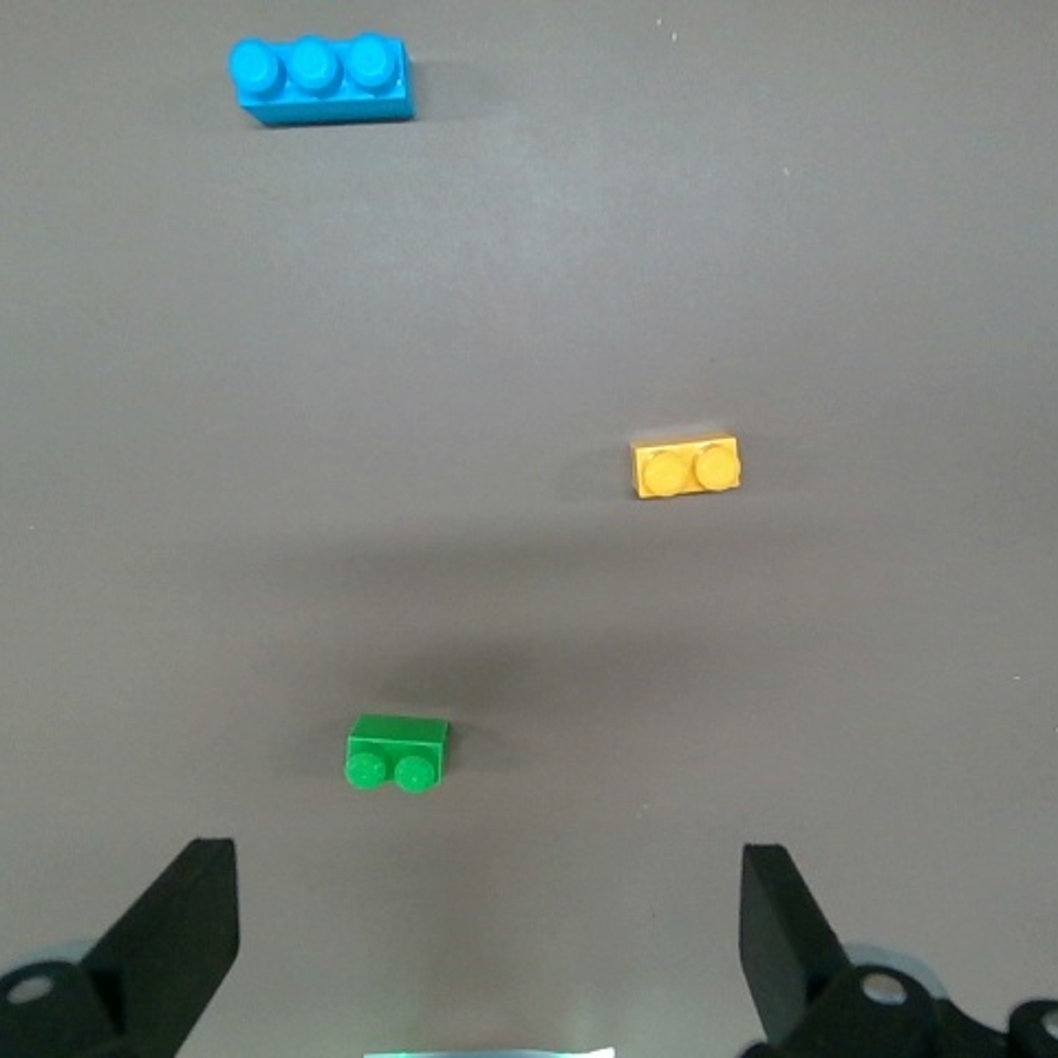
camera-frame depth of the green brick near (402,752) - 56.8 centimeters.
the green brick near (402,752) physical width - 6.6 centimeters.
